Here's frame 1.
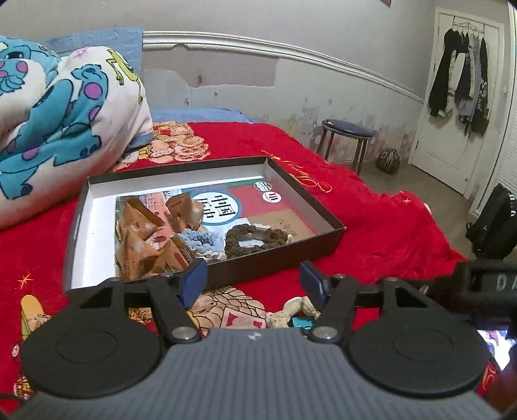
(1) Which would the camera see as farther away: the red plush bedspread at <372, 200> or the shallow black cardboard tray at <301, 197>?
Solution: the red plush bedspread
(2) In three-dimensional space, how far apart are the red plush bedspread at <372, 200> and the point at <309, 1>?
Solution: approx. 135.1 cm
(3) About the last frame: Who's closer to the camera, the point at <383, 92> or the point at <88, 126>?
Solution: the point at <88, 126>
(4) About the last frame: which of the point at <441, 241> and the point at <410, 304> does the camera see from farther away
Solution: the point at <441, 241>
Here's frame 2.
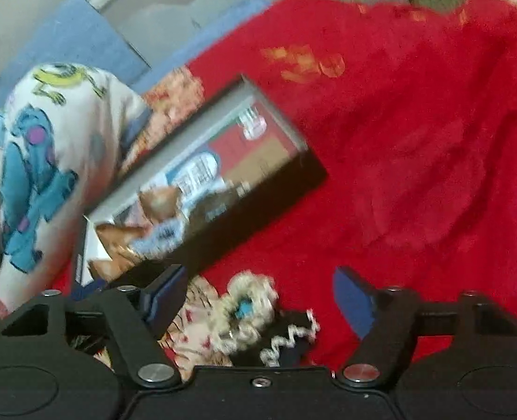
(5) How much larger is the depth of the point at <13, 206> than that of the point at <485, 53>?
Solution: approx. 24.3 cm
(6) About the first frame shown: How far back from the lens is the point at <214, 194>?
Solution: approx. 37.4 cm
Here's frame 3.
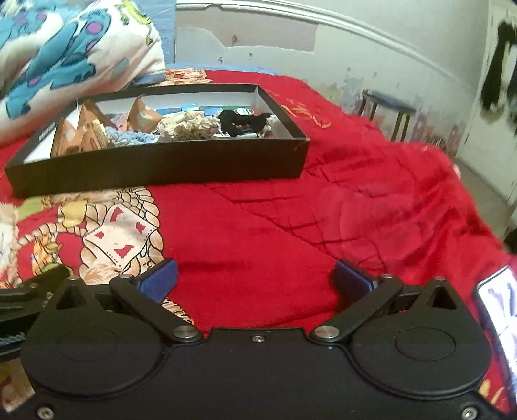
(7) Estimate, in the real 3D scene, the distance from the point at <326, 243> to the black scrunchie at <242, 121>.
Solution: approx. 17.1 cm
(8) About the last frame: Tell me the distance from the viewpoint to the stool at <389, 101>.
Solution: approx. 96.1 cm
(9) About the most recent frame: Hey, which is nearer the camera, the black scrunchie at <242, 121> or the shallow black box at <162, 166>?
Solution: the shallow black box
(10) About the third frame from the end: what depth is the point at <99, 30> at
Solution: approx. 67.4 cm
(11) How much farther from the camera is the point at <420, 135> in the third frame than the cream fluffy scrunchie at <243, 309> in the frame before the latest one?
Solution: 144.2 cm
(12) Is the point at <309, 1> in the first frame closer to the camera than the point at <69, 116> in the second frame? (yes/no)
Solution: no
